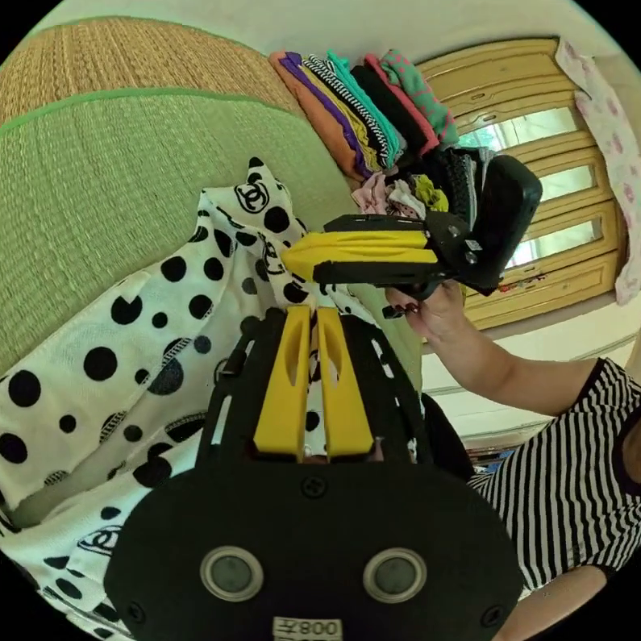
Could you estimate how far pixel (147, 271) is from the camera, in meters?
approx. 0.116 m
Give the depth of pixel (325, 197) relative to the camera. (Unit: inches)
approx. 14.6 in
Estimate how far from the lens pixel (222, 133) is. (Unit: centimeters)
approx. 19.6 cm
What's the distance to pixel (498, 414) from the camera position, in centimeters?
approx. 211.4 cm
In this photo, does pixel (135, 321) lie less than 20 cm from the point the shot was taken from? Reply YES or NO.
YES
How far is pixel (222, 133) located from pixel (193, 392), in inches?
approx. 10.8 in
